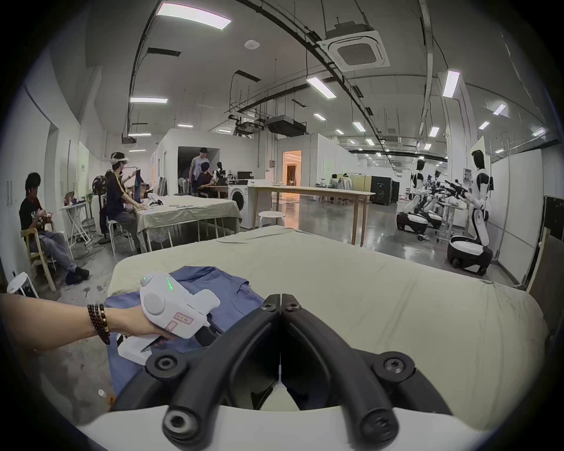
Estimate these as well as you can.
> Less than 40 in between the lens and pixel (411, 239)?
Nope.
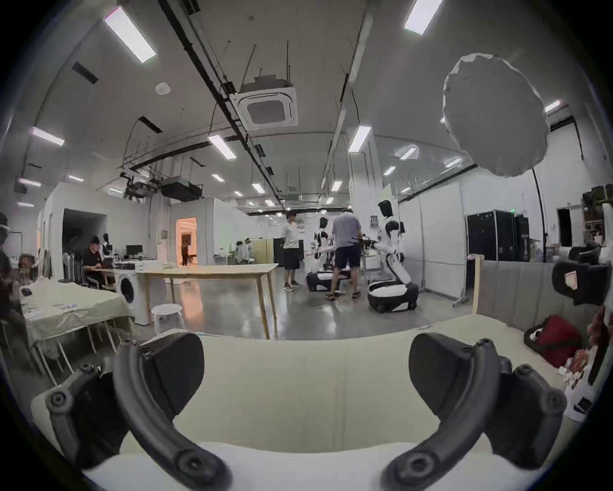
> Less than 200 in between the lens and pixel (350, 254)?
Yep.
